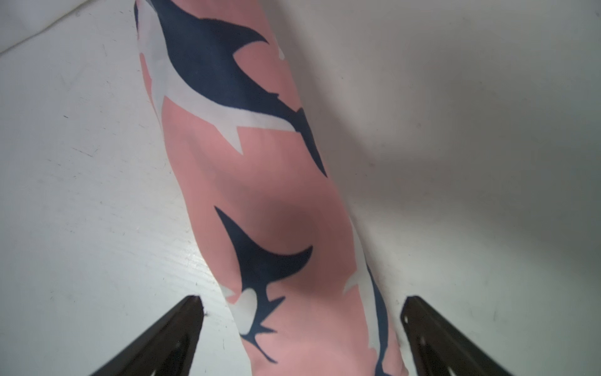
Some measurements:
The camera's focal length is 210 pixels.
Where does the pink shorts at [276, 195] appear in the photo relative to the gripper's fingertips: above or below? above
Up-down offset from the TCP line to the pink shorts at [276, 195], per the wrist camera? up: 0.034 meters
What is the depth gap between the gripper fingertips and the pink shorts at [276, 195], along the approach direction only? 0.035 meters
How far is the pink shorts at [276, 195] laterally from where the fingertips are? left: 0.014 meters
